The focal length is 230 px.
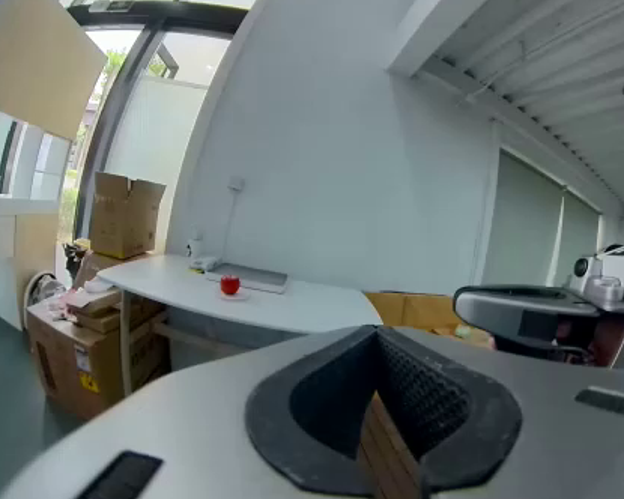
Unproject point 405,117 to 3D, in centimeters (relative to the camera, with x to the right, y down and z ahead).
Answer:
(67.0, -99.5, 142.6)

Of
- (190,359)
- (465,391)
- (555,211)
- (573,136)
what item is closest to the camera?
(465,391)

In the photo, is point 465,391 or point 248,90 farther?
point 248,90

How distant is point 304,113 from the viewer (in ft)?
4.490

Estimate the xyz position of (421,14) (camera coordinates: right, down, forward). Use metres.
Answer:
(0.575, -1.416, 0.821)

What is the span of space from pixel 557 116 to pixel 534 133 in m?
0.312

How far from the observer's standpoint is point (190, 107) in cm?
158.2

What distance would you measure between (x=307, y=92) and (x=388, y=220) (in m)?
1.067

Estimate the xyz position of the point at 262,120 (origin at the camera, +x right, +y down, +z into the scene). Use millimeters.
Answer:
(-353, -818, 1356)

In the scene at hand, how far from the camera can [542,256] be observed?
6.564 ft

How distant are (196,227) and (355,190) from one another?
3.296 ft

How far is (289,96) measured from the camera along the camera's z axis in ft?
4.406

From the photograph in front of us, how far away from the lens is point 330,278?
1.542m

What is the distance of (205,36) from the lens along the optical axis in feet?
4.941

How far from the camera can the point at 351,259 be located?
153.8 cm

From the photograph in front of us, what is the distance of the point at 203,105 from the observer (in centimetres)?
129.2

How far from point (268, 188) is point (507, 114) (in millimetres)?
2247

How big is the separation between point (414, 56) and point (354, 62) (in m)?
0.452

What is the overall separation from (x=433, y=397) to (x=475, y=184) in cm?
211.0

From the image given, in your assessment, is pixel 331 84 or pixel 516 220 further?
pixel 516 220

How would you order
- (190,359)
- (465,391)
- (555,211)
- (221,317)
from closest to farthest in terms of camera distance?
(465,391) < (221,317) < (190,359) < (555,211)

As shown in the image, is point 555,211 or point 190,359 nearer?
point 190,359

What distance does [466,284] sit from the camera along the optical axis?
5.498 ft
